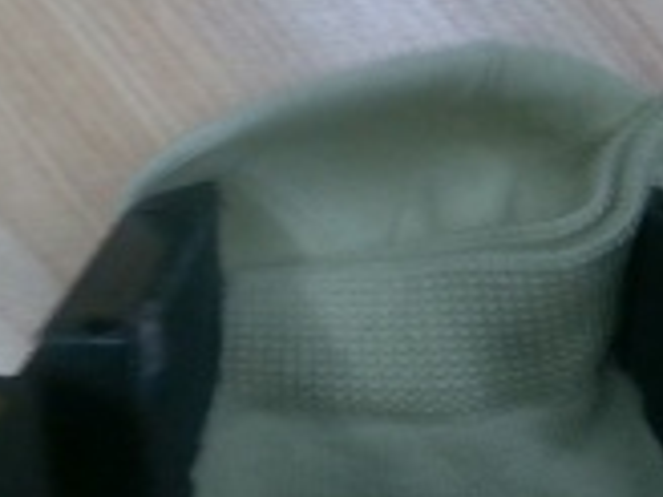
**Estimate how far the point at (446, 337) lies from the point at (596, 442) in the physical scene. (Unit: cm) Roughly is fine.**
2 centimetres.

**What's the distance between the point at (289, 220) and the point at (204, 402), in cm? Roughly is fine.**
2 centimetres.

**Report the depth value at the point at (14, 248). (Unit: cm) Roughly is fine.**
11 centimetres.

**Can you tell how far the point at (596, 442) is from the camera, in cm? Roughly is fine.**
9 centimetres.

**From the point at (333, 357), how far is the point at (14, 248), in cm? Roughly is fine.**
5 centimetres.

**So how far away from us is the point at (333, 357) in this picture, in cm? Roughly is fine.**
9 centimetres.

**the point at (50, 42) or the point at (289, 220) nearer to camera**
The point at (289, 220).

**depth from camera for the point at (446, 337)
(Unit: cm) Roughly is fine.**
9 centimetres.

